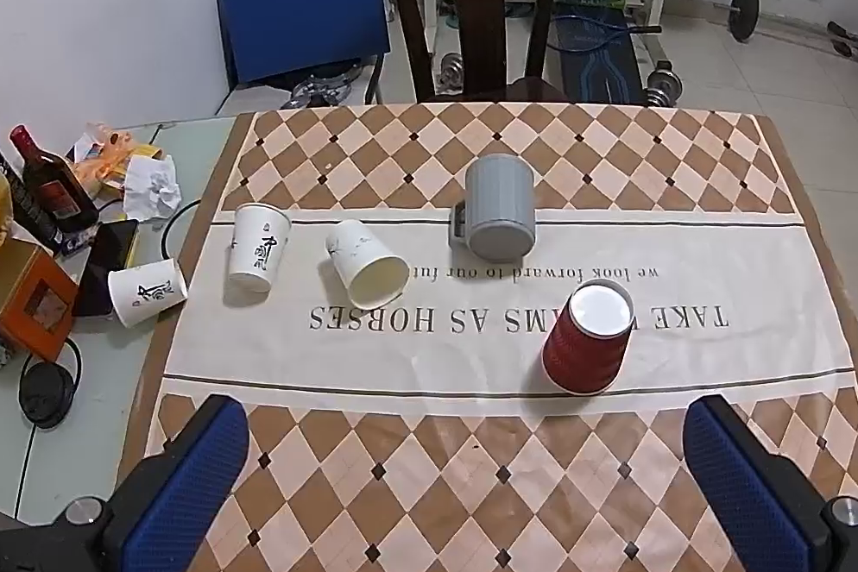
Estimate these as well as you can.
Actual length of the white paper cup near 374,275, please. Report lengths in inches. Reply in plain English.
It measures roughly 4.1 in.
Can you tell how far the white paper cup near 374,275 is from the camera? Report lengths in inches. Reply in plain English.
Roughly 22.5 in from the viewpoint.
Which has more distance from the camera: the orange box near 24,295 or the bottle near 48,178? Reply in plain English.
My answer is the bottle.
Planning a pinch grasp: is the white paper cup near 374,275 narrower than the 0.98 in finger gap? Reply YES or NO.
NO
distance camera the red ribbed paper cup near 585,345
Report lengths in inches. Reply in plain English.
Depth: 18.1 in.
